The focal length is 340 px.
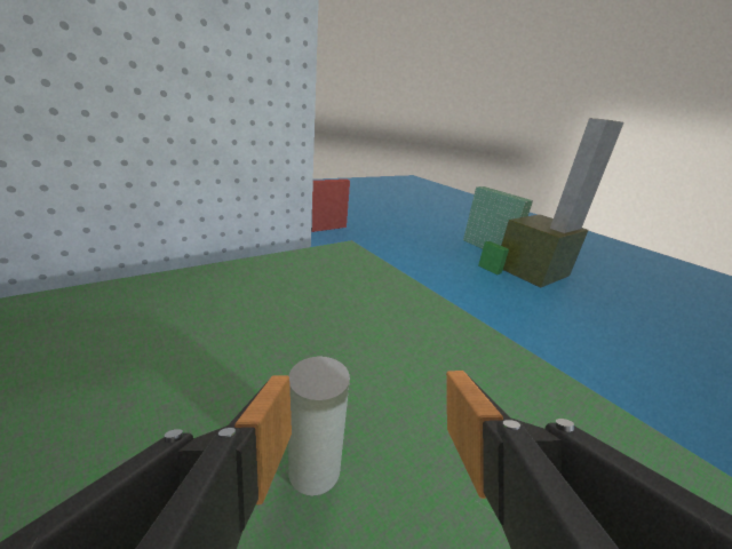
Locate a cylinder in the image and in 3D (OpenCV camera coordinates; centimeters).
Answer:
(317, 423), at (-2.6, 8.0, 18.6)

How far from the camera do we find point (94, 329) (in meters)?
0.330

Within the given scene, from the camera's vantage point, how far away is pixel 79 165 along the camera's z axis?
48.3cm

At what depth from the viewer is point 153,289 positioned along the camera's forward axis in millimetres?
403

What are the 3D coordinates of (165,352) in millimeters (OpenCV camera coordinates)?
(-182, 71, 313)

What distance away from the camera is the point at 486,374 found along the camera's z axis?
330 millimetres

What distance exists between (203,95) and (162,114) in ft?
0.219

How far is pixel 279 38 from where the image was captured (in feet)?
1.849

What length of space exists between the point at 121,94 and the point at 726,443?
89.49 inches

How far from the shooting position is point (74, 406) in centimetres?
25.3

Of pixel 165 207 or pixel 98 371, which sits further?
pixel 165 207

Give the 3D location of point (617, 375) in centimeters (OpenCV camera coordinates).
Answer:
(127.3, 51.3, 174.7)

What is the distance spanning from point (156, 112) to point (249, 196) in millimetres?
188

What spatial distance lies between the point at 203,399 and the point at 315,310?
156 millimetres

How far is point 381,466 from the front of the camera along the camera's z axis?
9.30 inches

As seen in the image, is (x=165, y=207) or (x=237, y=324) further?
(x=165, y=207)

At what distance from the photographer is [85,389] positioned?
268 millimetres

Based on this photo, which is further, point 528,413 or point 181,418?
point 528,413
